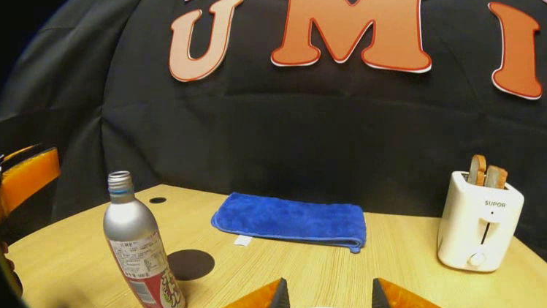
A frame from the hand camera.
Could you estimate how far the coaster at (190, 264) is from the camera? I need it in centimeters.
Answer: Around 33.7 centimeters.
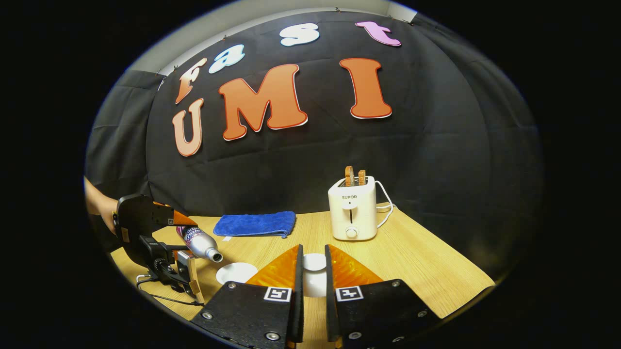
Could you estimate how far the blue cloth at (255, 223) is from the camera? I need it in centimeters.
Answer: Around 55.2 centimeters.
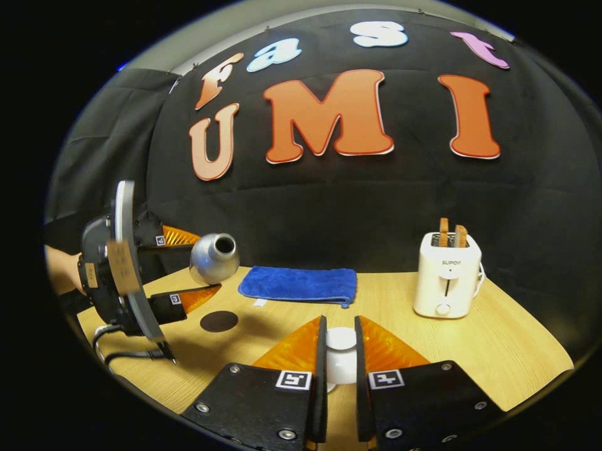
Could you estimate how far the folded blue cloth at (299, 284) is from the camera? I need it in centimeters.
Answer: Around 53.6 centimeters.
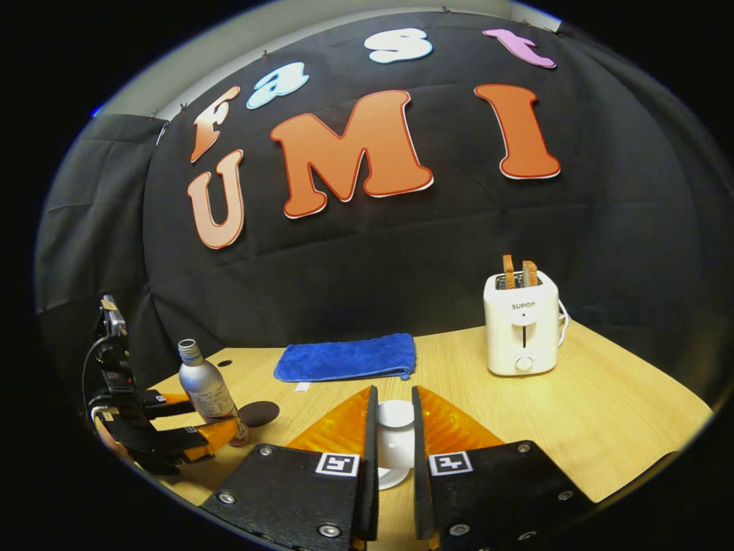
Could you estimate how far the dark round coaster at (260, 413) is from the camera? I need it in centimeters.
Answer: Around 35.8 centimeters.
